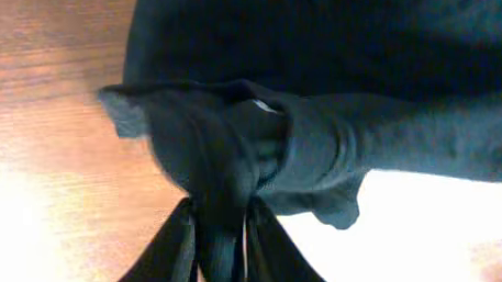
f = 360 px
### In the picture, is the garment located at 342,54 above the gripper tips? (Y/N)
Y

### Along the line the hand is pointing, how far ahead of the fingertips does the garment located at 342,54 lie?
about 176 millimeters

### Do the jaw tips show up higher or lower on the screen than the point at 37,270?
higher

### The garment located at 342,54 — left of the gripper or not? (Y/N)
N

